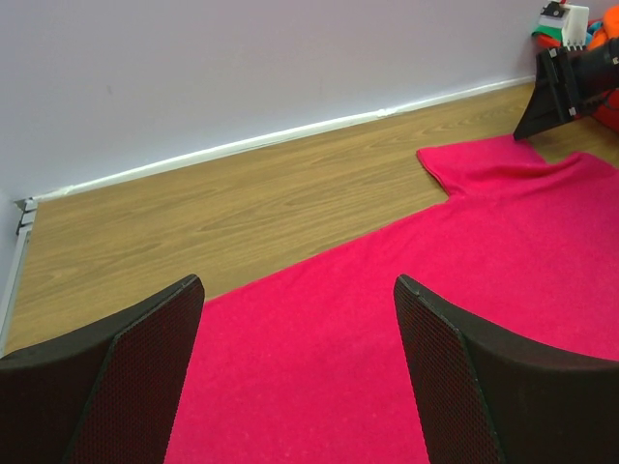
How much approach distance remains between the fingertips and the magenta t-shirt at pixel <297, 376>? Roughly 5.1 centimeters.
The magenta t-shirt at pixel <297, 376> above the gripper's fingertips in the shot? No.
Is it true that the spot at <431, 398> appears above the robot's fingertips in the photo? No.
